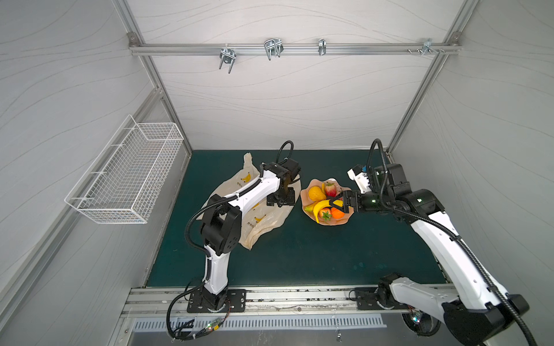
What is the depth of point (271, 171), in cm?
65.5
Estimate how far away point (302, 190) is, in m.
0.996
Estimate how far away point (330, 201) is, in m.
0.682
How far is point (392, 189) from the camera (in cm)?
53.4
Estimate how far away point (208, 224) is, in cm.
52.6
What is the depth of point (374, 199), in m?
0.593
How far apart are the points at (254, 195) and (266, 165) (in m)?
0.138
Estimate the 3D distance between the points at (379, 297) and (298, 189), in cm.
50.5
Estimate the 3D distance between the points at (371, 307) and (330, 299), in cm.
13.8
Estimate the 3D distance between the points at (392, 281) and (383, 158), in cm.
40.4
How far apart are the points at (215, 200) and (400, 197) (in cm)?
44.6
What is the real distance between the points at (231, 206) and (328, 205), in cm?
52.5
